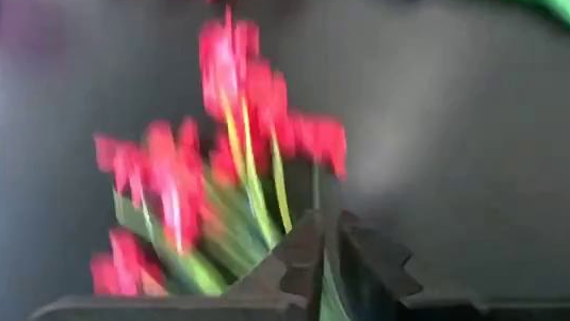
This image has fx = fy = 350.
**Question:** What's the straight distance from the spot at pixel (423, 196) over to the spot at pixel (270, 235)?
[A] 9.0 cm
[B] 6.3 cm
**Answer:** A

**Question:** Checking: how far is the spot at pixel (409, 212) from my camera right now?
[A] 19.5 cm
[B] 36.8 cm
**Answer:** A

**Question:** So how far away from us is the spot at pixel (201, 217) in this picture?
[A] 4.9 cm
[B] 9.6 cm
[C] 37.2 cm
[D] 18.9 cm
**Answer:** D

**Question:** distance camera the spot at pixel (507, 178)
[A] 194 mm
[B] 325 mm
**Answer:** A

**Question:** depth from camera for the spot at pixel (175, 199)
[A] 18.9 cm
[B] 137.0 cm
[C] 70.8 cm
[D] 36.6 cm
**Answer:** A

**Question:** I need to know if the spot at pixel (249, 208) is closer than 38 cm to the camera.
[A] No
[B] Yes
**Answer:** B

